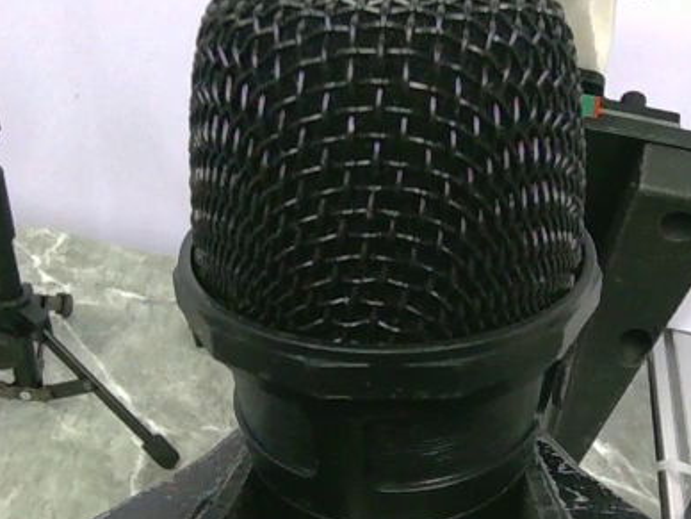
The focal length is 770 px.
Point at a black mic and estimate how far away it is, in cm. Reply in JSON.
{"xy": [389, 275], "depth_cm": 7.6}
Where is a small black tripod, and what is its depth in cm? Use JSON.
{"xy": [11, 334], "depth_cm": 42.1}
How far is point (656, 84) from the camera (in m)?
0.54
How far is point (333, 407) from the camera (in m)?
0.08
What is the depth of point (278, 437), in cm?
9.2
